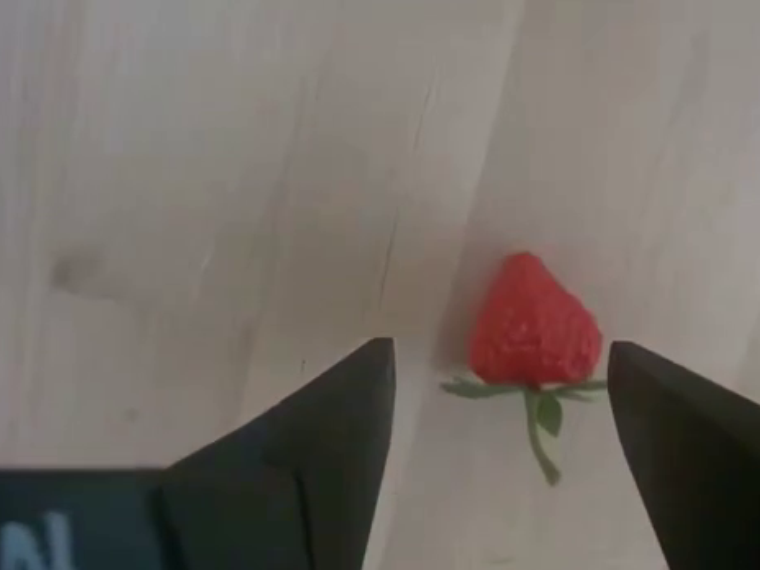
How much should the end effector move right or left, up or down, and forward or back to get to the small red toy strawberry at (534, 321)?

Approximately 0.4 inches to the right, 0.1 inches up and 1.0 inches forward.

